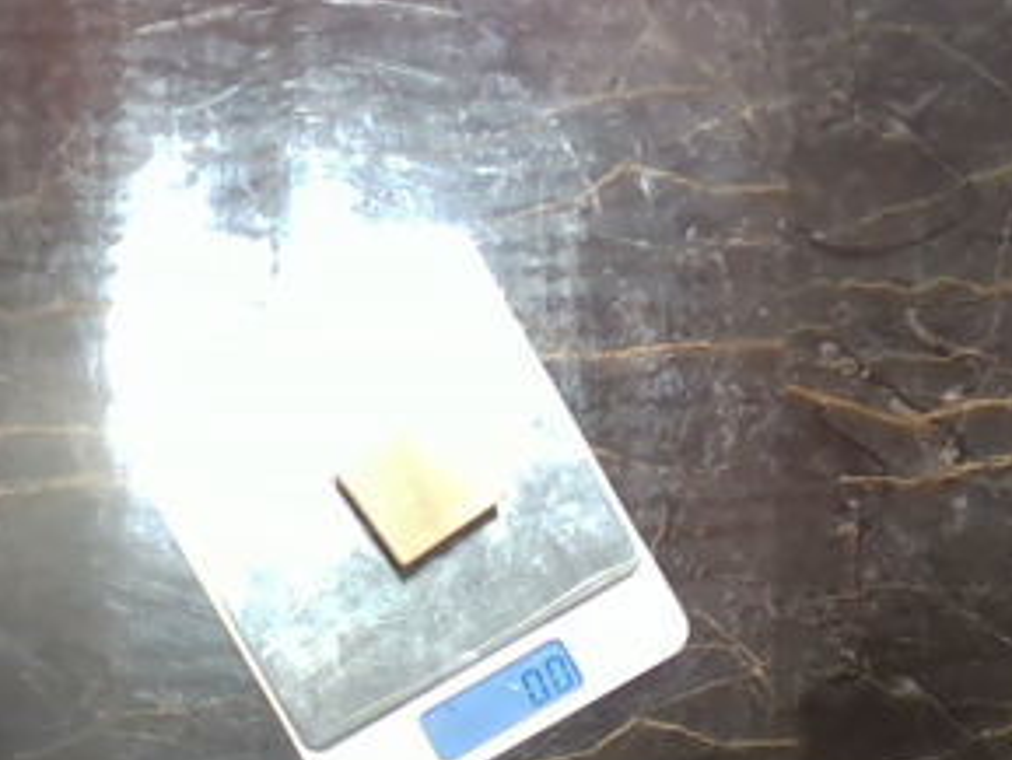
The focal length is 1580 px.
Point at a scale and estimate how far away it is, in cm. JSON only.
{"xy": [316, 348], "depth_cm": 41.9}
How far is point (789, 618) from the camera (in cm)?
42.2
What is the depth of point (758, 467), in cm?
42.1
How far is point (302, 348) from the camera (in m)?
0.419
